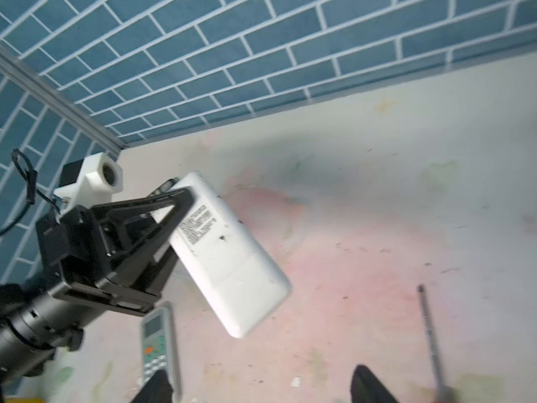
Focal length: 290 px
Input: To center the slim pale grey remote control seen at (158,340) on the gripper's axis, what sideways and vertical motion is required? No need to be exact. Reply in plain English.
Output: Move the gripper 14 centimeters left and 26 centimeters down.
